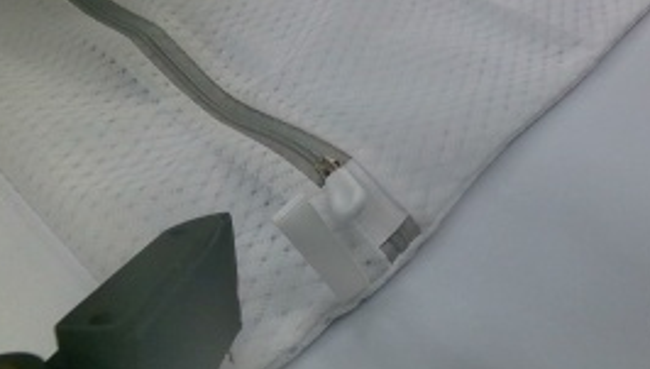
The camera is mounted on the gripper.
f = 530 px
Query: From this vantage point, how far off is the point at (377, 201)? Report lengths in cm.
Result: 17.0 cm
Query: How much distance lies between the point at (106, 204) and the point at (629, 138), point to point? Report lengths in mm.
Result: 184 mm
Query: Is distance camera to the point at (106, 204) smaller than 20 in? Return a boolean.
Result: true
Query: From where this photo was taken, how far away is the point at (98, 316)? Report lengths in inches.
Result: 2.8 in
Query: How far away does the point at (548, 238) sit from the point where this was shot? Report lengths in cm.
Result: 16.0 cm
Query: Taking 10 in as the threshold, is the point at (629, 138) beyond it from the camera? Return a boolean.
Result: false
